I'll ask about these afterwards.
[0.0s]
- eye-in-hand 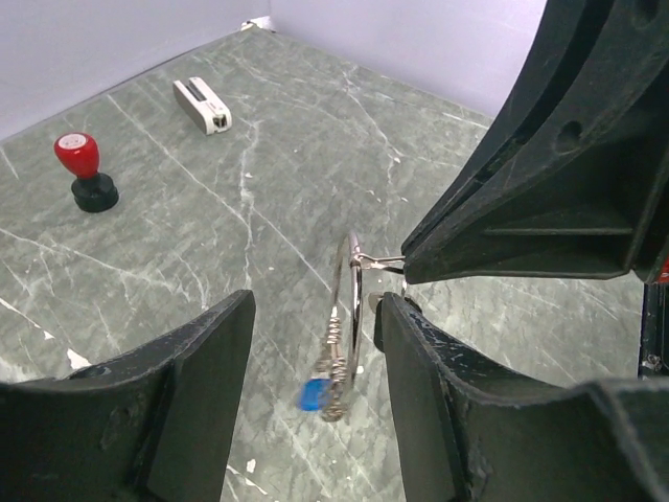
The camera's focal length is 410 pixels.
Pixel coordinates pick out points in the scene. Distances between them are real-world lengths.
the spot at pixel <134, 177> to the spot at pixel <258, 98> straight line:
224 mm
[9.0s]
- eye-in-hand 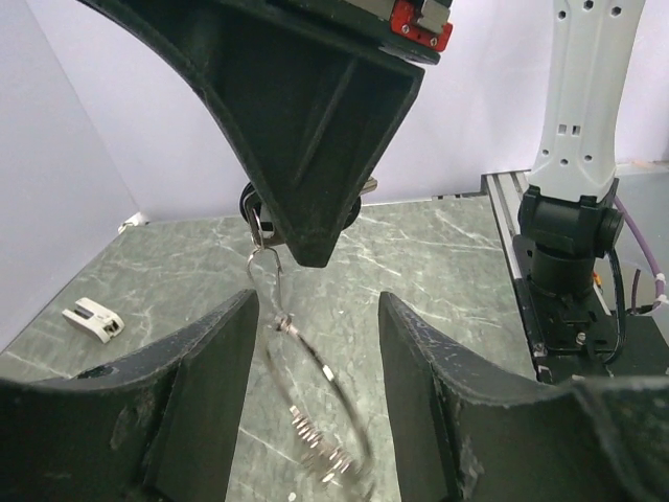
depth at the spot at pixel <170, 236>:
770 mm
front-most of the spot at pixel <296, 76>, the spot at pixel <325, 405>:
the spot at pixel <296, 76>
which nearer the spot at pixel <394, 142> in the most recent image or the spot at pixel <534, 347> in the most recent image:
the spot at pixel <534, 347> in the most recent image
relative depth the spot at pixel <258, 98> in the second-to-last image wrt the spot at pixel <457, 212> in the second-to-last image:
448 mm
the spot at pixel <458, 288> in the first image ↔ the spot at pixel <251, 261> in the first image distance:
210 mm
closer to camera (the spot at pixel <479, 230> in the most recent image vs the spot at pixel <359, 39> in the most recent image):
the spot at pixel <359, 39> in the most recent image
